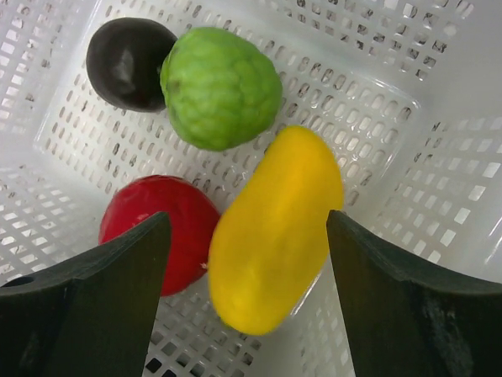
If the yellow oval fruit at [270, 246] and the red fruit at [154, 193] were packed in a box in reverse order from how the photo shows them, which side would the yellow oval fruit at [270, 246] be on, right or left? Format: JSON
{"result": "left"}
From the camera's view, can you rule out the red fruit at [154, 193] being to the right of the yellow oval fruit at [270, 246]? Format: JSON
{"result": "yes"}
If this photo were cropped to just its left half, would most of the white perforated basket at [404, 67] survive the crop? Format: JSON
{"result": "no"}
